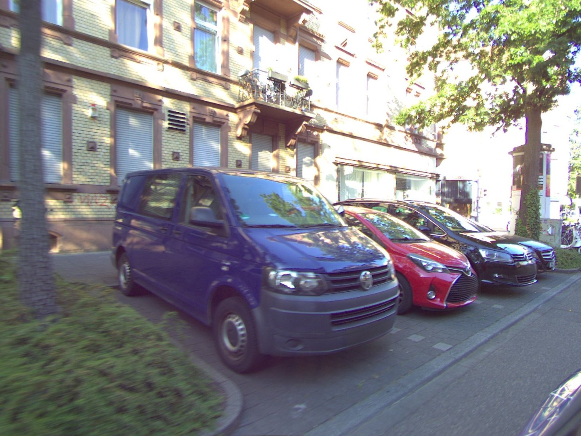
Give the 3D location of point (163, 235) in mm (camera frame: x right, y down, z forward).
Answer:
(-1586, 212, 4410)

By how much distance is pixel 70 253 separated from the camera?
27.0ft

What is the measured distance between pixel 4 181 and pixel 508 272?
34.1 feet

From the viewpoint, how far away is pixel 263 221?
3.45 m

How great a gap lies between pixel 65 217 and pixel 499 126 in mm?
14801

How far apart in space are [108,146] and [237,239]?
24.8 feet

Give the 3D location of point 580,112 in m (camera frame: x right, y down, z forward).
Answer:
(50.91, -17.79, 65.98)

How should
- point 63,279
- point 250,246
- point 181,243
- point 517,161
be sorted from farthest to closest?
point 517,161 → point 63,279 → point 181,243 → point 250,246

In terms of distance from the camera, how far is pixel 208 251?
3.63 m

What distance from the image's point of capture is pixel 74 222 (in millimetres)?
8649

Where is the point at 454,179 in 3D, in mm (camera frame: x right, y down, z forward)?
(18844, -4242, 42562)

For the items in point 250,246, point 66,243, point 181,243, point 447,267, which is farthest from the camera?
point 66,243

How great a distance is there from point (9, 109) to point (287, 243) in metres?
8.37

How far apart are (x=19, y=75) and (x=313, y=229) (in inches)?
103

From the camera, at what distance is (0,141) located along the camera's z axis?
300 inches

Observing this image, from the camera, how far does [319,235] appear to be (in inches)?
139

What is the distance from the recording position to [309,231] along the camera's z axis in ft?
11.4

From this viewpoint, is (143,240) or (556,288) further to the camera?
(556,288)

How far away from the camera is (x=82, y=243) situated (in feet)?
28.8

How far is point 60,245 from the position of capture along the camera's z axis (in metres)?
8.42

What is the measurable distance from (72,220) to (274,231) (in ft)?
24.5

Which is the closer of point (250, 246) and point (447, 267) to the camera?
point (250, 246)

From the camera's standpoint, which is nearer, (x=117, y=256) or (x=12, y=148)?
(x=117, y=256)
